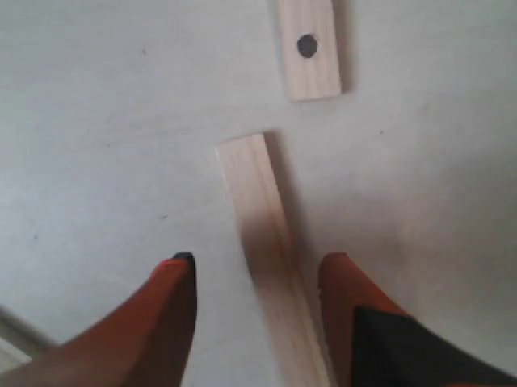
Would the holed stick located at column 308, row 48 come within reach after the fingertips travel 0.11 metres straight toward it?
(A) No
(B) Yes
(B)
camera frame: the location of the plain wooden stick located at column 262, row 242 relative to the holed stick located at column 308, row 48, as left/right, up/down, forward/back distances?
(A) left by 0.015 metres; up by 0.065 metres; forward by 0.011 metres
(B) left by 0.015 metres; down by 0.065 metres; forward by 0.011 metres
(B)
